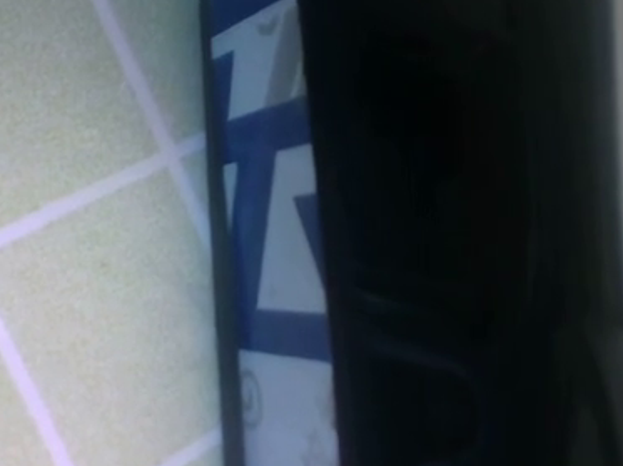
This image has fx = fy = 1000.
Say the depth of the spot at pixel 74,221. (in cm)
16.5 cm

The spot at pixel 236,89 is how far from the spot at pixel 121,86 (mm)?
20 mm

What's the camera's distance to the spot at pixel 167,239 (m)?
0.173 m

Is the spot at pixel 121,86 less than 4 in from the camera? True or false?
False

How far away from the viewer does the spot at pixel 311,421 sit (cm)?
15.5 cm

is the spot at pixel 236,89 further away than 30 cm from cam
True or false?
False

